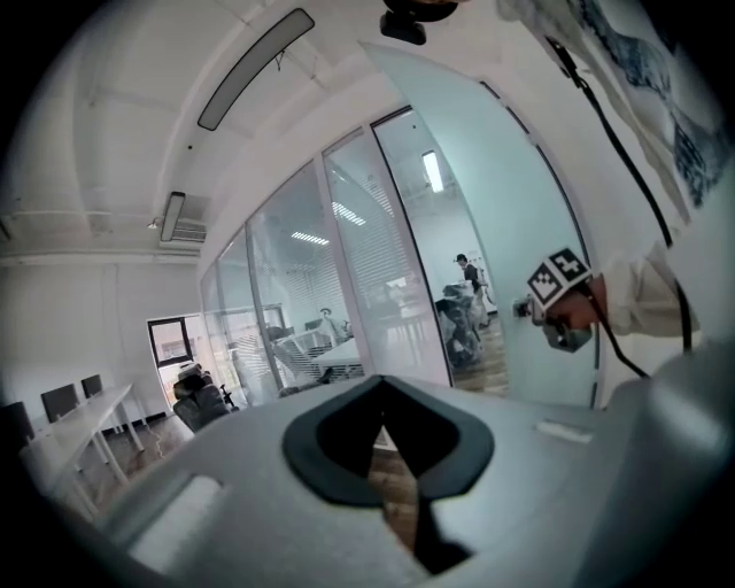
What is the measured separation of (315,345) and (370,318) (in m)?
0.501

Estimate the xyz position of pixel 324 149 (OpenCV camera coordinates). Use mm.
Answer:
(-342, -1017, 1012)

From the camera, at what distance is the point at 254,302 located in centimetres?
148.7

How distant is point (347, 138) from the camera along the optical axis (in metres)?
0.942

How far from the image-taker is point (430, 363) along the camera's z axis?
0.836 meters

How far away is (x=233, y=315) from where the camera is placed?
1.745 m

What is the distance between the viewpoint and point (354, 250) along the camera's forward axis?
97.6cm

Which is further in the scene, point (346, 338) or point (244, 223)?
point (244, 223)

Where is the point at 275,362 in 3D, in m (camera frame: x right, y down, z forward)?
(-0.905, 0.657, 1.427)

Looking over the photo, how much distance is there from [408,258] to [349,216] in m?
0.441

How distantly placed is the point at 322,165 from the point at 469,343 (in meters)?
2.183

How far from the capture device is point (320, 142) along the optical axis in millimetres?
1016

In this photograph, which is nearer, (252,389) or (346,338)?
(346,338)

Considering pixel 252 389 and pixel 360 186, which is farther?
pixel 252 389

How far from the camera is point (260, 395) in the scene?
1.675 meters

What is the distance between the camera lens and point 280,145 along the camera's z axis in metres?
1.189

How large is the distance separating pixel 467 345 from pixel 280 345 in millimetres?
1912
